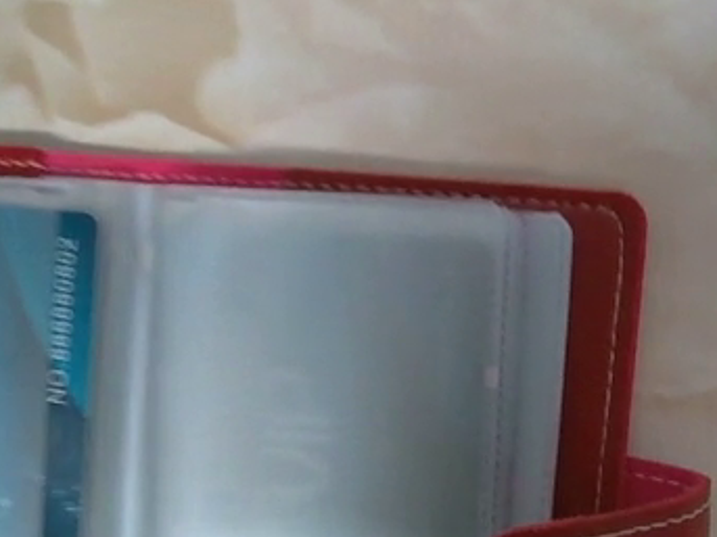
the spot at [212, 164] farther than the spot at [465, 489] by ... 2.1 cm
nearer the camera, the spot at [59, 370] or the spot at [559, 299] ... the spot at [559, 299]
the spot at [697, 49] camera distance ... 12.3 cm
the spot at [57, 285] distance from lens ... 14.1 cm
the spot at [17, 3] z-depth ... 15.4 cm
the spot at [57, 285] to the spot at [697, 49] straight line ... 10.9 cm
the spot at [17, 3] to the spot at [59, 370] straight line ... 6.5 cm
